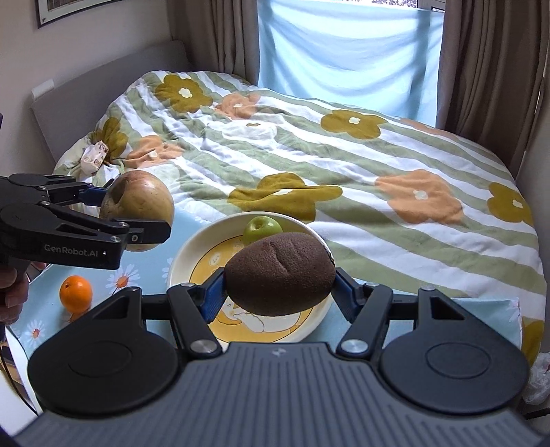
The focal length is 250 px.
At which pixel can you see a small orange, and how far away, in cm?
(75, 293), 25.9 cm

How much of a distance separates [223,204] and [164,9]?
1.579 metres

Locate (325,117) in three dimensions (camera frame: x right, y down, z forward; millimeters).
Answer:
(204, -404, 1045)

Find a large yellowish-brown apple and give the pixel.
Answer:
(141, 201)

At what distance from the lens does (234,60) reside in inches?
56.86

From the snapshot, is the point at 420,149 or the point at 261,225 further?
the point at 420,149

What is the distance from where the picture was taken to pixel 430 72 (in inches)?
41.84

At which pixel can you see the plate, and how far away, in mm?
(182,256), 313 mm

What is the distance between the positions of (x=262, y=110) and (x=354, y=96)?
23.81 inches

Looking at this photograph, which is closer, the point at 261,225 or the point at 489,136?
the point at 261,225

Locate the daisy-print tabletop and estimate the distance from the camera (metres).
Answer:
(144, 268), 0.337 metres

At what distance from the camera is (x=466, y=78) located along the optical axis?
86.6cm

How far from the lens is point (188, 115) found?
112.1 cm

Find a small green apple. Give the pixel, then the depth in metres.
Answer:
[262, 228], 0.311 metres

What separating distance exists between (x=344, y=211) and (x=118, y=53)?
5.026 feet

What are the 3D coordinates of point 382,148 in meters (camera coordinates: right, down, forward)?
(0.386, -0.230, 0.869)

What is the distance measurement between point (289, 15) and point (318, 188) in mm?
1218

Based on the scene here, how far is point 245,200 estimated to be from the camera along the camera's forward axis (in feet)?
2.343

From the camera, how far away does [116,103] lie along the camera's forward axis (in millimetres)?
996

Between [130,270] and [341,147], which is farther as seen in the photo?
[341,147]

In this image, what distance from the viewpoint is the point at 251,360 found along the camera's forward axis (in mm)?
53

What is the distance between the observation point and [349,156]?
843mm
